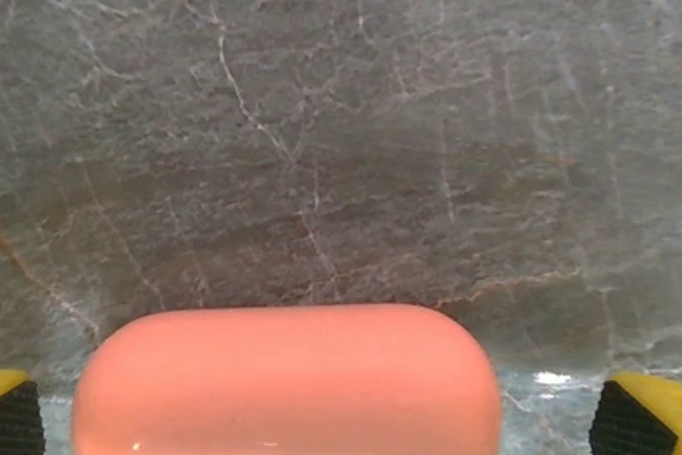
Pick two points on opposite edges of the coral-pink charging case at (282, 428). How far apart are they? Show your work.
Real span ≈ 5.7 cm
Opposite edges: (73, 428), (498, 428)
Apparent span = 498 - 73 = 425 px
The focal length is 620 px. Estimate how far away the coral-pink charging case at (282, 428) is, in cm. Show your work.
Distance from the camera = focal length × real span / apparent span = 620 × 5.7 / 425 = 8.3 cm
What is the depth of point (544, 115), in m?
0.090
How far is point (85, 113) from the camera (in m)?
0.088
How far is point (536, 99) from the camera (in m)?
0.089
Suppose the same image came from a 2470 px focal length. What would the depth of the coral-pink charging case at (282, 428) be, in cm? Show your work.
Distance from the camera = focal length × real span / apparent span = 2470 × 5.7 / 425 = 33.1 cm
